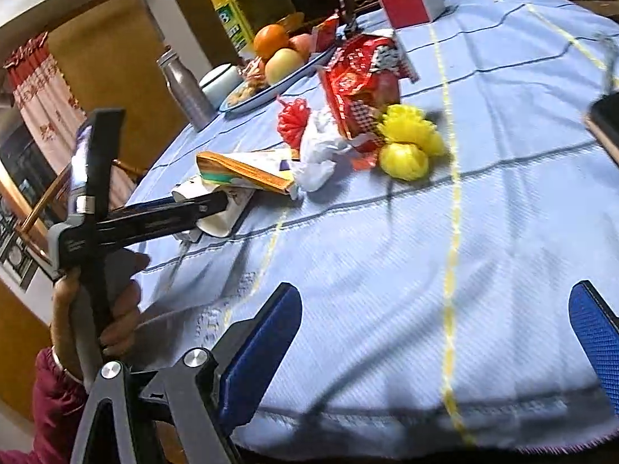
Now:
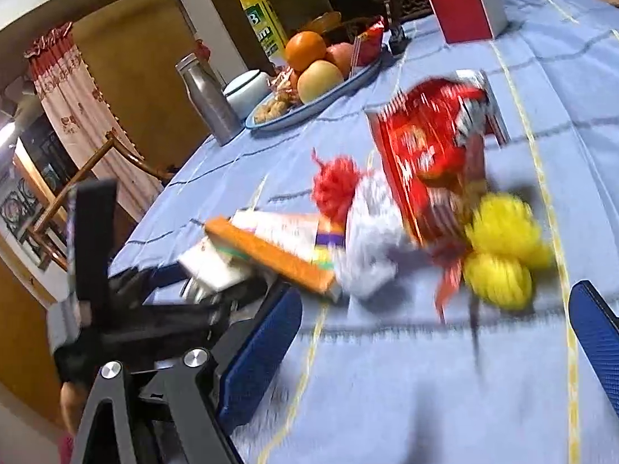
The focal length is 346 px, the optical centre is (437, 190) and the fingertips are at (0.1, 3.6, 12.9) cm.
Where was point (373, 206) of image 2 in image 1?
[320, 128]
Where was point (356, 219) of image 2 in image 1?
[307, 136]
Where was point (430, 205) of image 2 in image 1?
[353, 112]
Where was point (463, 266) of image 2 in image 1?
[378, 154]
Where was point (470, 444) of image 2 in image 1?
[381, 267]
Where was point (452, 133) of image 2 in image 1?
[369, 67]
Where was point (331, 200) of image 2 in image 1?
[290, 128]
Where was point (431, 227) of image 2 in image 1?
[355, 127]
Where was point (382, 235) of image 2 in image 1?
[325, 144]
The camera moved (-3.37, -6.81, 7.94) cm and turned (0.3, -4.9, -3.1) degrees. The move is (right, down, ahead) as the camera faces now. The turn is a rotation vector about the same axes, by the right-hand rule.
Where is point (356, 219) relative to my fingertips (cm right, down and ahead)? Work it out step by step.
Same point in image 1: (307, 136)
Lens distortion: small
Corrected for the turn = (307, 136) rotated by (-0.3, 4.9, 3.1) degrees = (343, 133)
Shift in y = 133 - 219 = -86 px
Pixels from centre = 133 - 190 = -57 px
Depth = (focal length * move down - pixels from centre * move ahead) / shift = (346 * (-6.81) - (-57) * 7.94) / (-86) = (-2356.26 - (-452.58)) / (-86) = -1903.68 / (-86) = 22.1 cm
Right of the camera = (x - centre x) * depth / focal length = (356 - 437) * 22.1 / 346 = -5.2 cm
Down from the camera = (y - centre y) * depth / focal length = (219 - 190) * 22.1 / 346 = 1.9 cm
From the fingertips = (right, down, depth) - fingertips = (-5.2, 1.9, 22.1) - (0.1, 3.6, 12.9) = (-5.3, -1.7, 9.2) cm
Would closing now pinch that exact spot? no
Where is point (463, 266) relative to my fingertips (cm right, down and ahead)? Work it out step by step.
Same point in image 1: (378, 154)
Lens distortion: small
Corrected for the turn = (378, 154) rotated by (-0.3, 4.9, 3.1) degrees = (410, 154)
Shift in y = 154 - 266 = -112 px
Pixels from centre = 154 - 190 = -36 px
Depth = (focal length * move down - pixels from centre * move ahead) / shift = (346 * (-6.81) - (-36) * 7.94) / (-112) = (-2356.26 - (-285.84)) / (-112) = -2070.42 / (-112) = 18.5 cm
Right of the camera = (x - centre x) * depth / focal length = (463 - 437) * 18.5 / 346 = 1.4 cm
Down from the camera = (y - centre y) * depth / focal length = (266 - 190) * 18.5 / 346 = 4.1 cm
From the fingertips = (right, down, depth) - fingertips = (1.4, 4.1, 18.5) - (0.1, 3.6, 12.9) = (1.3, 0.5, 5.6) cm
Would closing now pinch that exact spot? no
